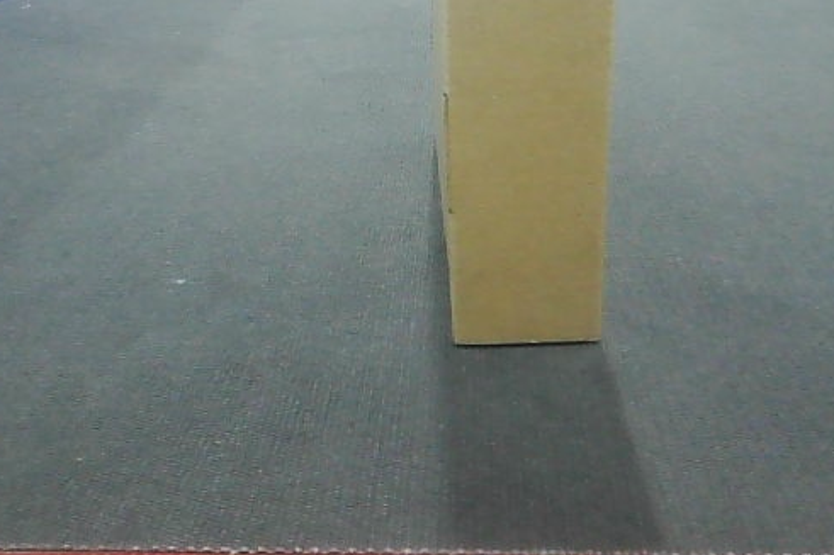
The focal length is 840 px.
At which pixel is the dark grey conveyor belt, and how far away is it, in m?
(172, 238), 0.407 m
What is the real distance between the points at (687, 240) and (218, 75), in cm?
41.4
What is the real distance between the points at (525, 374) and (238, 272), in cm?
14.7
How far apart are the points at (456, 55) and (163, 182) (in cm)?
26.5
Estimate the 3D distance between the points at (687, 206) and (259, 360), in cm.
23.0
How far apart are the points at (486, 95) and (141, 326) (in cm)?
17.4
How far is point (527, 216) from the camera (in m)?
0.287
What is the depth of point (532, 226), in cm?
28.9
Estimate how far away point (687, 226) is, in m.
0.404
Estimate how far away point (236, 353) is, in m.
0.318
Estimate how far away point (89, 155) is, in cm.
51.6
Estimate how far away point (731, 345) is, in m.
0.315
